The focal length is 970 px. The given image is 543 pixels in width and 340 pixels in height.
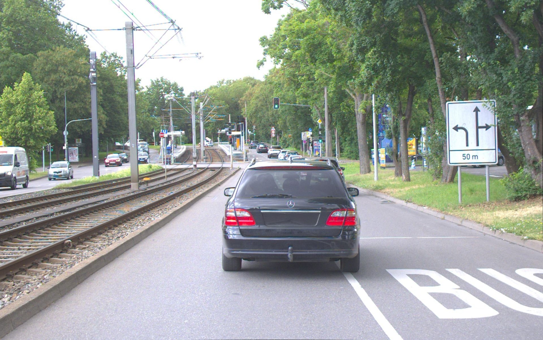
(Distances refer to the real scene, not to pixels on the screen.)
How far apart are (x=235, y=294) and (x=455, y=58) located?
71.4 ft

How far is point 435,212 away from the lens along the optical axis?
25602 millimetres

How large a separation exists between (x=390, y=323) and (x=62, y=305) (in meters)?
3.36

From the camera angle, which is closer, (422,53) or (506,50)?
(506,50)

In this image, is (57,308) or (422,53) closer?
(57,308)

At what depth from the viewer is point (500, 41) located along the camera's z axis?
76.0ft

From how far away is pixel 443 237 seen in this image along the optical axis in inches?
732

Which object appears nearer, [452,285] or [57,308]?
[57,308]

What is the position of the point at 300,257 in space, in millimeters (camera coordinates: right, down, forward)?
(364, 1054, 11337)

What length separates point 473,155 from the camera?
2458cm

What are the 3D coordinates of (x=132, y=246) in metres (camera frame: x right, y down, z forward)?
(-2.17, 1.25, 15.32)

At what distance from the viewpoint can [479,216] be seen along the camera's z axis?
71.6ft

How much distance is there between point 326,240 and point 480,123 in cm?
1394

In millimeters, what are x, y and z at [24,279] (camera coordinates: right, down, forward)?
(-2913, 1327, 11515)

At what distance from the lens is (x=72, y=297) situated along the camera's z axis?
34.4ft

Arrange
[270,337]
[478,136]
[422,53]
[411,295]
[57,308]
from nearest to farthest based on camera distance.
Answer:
[270,337]
[57,308]
[411,295]
[478,136]
[422,53]

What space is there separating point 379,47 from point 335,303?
2355 centimetres

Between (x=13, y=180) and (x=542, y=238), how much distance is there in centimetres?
4396

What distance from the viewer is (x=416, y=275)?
12.7 m

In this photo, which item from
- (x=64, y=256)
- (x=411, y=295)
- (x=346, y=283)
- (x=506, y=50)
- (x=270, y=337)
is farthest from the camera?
(x=506, y=50)

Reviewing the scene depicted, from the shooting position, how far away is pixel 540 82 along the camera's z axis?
874 inches

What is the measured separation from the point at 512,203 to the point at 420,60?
50.0ft

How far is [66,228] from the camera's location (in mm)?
20667
